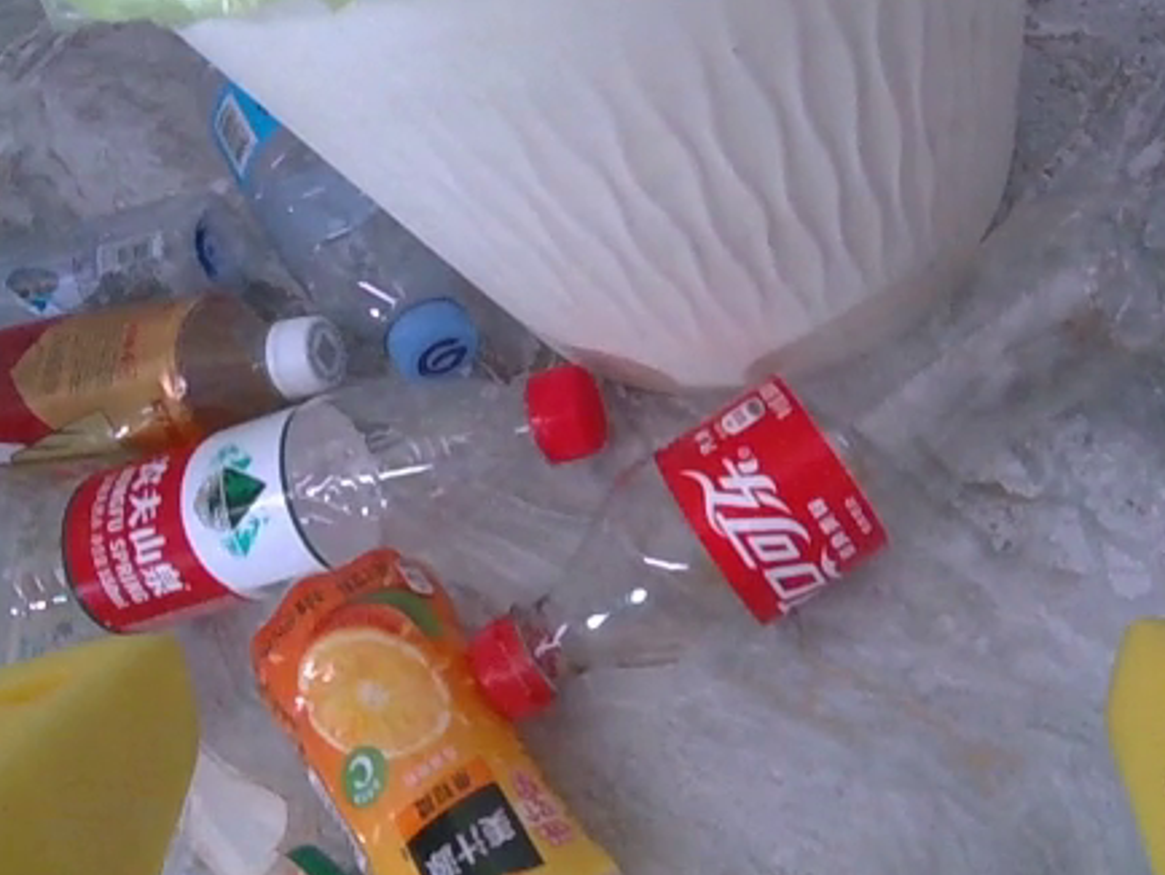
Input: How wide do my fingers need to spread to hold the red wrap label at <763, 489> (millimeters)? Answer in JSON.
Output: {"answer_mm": 45}
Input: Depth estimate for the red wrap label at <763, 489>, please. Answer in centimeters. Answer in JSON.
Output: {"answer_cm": 29}
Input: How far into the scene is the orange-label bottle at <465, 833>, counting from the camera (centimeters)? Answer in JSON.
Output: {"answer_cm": 28}
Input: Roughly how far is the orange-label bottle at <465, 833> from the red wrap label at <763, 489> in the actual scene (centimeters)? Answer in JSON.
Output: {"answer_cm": 12}
